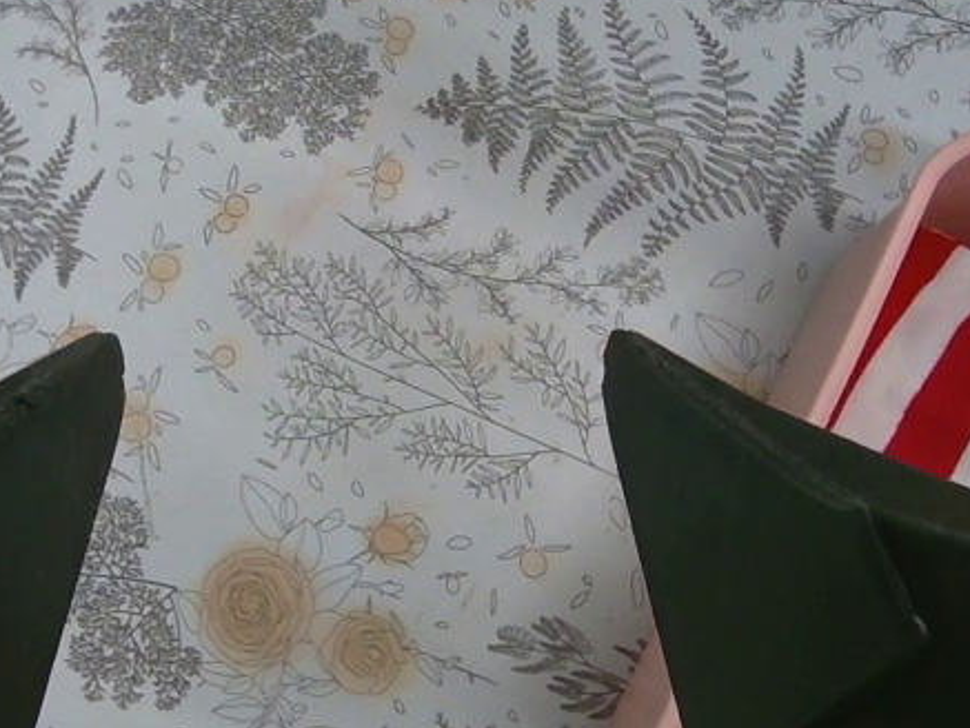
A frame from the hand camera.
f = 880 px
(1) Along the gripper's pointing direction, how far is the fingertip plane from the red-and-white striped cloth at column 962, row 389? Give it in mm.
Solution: Approximately 39 mm.
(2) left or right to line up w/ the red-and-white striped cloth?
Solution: The red-and-white striped cloth? right.
